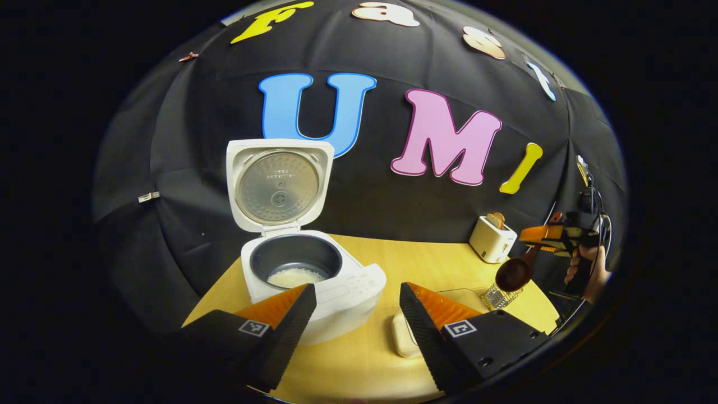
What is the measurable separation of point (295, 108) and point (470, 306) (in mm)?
836

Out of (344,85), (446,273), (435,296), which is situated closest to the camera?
(435,296)

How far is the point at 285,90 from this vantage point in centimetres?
37.5

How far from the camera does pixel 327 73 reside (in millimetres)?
355

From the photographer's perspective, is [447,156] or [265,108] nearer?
[265,108]

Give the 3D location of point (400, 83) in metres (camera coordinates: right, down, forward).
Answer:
(0.116, -0.385, 0.373)

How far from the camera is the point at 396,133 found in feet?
1.522

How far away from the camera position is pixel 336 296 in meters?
0.228

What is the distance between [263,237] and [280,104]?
0.419 metres

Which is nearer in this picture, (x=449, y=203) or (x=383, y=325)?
(x=383, y=325)

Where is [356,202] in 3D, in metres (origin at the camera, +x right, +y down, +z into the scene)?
(-0.007, -0.021, 0.607)

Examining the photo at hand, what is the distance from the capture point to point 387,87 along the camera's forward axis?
383 mm

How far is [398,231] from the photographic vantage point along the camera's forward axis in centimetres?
69.5

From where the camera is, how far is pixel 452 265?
23.61 inches

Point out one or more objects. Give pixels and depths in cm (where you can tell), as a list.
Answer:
- glass chopstick holder [499,297]
- dark pot [295,264]: 46.4 cm
- pale low container [399,336]: 28.7 cm
- dark wooden spoon [513,274]
- wooden table [404,258]: 63.3 cm
- white toaster [492,238]: 58.0 cm

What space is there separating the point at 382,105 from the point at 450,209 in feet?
1.569

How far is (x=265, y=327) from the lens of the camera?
6.2 cm

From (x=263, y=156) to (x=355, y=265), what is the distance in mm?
321
